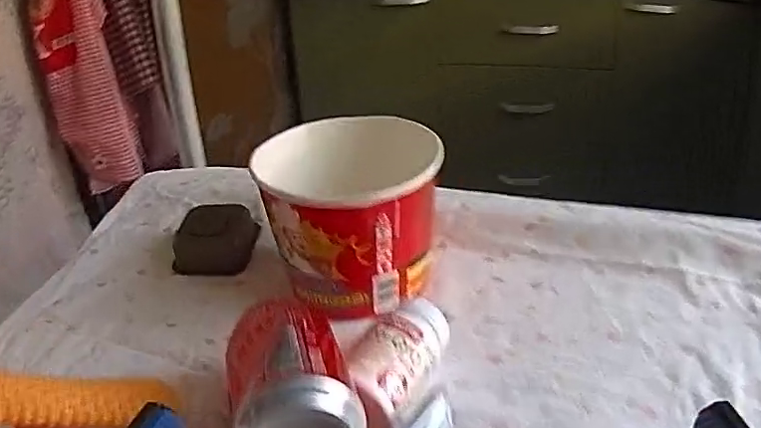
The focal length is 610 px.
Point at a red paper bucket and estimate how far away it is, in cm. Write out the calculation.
Pixel: (350, 218)
Opposite edges: (276, 243), (436, 184)
Span in pixels = sqrt((436 - 276)**2 + (243 - 184)**2) = 171 px
Physical span ~ 11.5 cm
Depth = focal length * physical span / span in pixels = 610 * 11.5 / 171 = 41.0 cm
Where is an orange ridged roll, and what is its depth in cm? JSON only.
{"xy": [49, 400], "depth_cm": 27.3}
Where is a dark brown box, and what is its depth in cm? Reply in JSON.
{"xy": [213, 241], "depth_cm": 48.1}
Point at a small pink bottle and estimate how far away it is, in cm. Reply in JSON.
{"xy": [399, 362], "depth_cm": 33.4}
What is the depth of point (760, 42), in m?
1.371
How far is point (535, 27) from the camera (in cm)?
148.8
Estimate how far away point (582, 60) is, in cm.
151.1
